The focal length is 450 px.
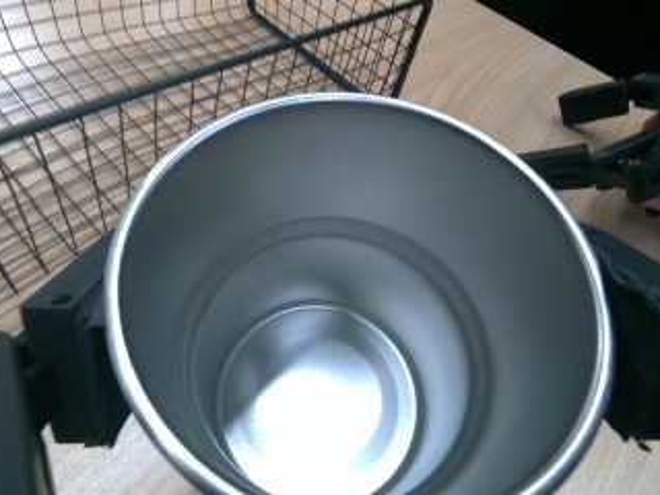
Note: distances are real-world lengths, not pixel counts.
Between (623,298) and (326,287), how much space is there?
6.5cm

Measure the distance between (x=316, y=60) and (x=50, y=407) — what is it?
0.292 metres

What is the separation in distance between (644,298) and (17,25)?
12.93 inches

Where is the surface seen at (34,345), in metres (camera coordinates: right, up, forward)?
(-0.045, -0.015, 0.066)

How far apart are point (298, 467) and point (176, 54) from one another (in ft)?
0.897

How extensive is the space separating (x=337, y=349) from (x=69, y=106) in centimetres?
22.0

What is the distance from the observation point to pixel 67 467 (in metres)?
0.148

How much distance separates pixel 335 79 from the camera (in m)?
0.307

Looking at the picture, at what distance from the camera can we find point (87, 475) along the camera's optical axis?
14.8 centimetres

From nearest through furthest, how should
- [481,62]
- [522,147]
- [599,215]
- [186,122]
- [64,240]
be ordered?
1. [64,240]
2. [186,122]
3. [599,215]
4. [522,147]
5. [481,62]

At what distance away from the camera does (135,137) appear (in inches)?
9.46

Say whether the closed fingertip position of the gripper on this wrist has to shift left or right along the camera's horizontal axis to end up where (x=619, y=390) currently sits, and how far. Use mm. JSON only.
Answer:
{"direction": "right", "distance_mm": 40}

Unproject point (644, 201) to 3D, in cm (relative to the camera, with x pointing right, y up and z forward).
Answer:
(15.5, 2.3, 22.1)

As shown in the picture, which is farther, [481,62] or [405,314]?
[481,62]

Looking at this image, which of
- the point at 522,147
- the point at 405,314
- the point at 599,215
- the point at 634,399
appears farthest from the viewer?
the point at 522,147

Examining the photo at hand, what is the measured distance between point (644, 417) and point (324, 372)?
6.7 centimetres

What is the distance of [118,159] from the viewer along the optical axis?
229 mm

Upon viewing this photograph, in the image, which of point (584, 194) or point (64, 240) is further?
point (584, 194)

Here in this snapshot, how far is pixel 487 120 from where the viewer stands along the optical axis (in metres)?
0.317

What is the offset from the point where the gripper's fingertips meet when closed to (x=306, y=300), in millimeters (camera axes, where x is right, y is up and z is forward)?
(-15, -12, 6)

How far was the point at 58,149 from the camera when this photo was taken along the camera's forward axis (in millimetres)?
226

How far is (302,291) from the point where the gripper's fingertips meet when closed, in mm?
19

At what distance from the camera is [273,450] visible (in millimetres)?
102

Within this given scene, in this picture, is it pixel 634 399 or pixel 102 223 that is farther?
pixel 102 223

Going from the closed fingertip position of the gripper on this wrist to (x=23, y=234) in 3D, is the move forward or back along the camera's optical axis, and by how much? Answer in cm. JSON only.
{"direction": "forward", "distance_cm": 8.3}

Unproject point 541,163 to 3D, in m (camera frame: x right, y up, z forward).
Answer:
(0.120, 0.047, 0.255)

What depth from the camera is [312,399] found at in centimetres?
11.0
